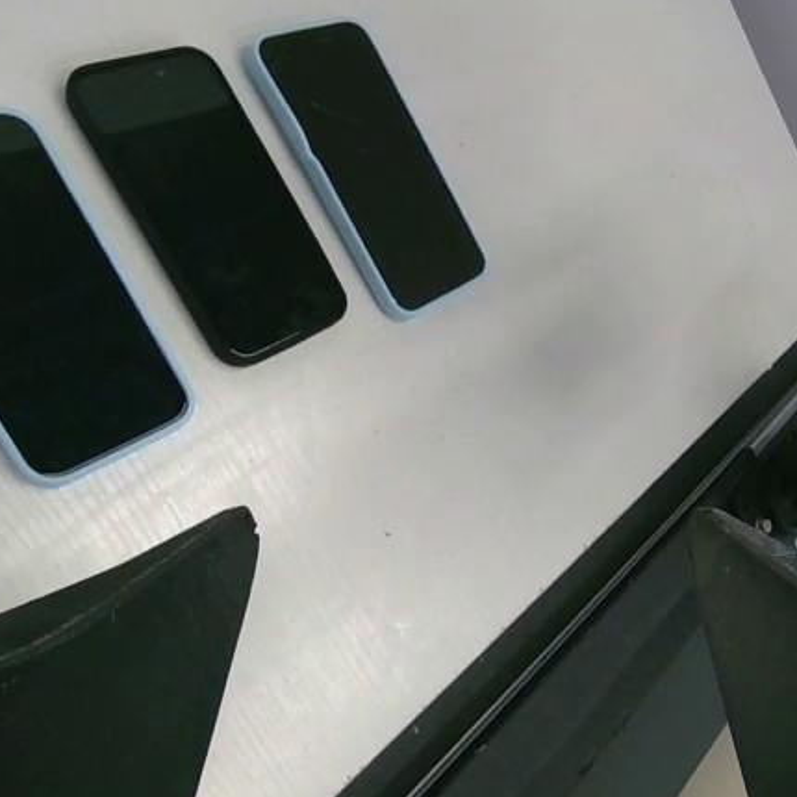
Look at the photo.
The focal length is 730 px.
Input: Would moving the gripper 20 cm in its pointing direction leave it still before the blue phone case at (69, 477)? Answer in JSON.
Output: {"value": false}
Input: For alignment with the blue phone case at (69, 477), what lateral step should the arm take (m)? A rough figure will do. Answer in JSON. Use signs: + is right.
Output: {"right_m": -0.16}
